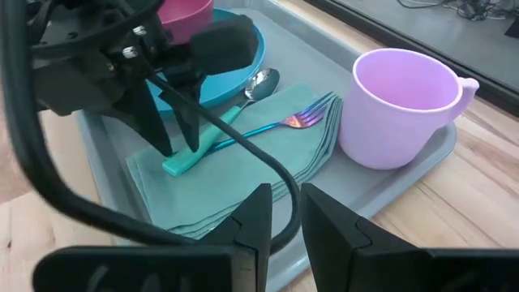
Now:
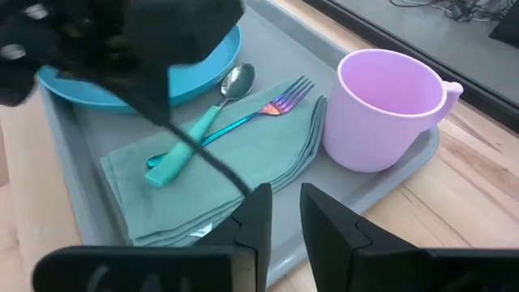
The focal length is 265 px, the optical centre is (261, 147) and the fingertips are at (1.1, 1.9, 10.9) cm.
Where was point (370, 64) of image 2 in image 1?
[385, 63]
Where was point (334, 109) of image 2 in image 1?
[350, 108]
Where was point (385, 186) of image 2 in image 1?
[403, 184]
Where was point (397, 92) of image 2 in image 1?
[412, 90]
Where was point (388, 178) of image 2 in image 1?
[405, 175]
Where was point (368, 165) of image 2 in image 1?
[386, 162]
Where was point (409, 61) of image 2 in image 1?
[422, 58]
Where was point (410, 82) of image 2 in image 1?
[425, 79]
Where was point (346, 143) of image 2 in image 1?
[363, 141]
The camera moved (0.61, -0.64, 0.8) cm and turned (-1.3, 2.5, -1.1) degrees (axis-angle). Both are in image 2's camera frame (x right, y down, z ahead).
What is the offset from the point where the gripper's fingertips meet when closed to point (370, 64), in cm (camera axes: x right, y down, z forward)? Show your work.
In image 1: (385, 63)
Lens distortion: small
Corrected for the turn = (385, 63) rotated by (1.3, -2.5, 1.1) degrees = (374, 60)
Shift in x = 374 - 370 = 4 px, too small to triangulate
Depth ≈ 24.5 cm
Right of the camera ≈ 10.2 cm
Down from the camera ≈ -7.8 cm
Offset = (right, down, depth) - fingertips = (10.2, -7.8, 24.5) - (1.1, 1.9, 10.9) = (9.1, -9.7, 13.6) cm
Between the fingers? no
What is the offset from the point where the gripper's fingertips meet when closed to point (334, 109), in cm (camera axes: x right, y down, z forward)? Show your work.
In image 1: (350, 108)
Lens distortion: small
Corrected for the turn = (350, 108) rotated by (1.3, -2.5, 1.1) degrees = (338, 104)
Shift in y = 104 - 109 = -5 px, too small to triangulate
Depth ≈ 23.2 cm
Right of the camera = (x - centre x) * depth / focal length = (334 - 261) * 23.2 / 265 = 6.4 cm
Down from the camera = (y - centre y) * depth / focal length = (109 - 147) * 23.2 / 265 = -3.3 cm
Offset = (right, down, depth) - fingertips = (6.4, -3.3, 23.2) - (1.1, 1.9, 10.9) = (5.3, -5.2, 12.3) cm
Between the fingers? no
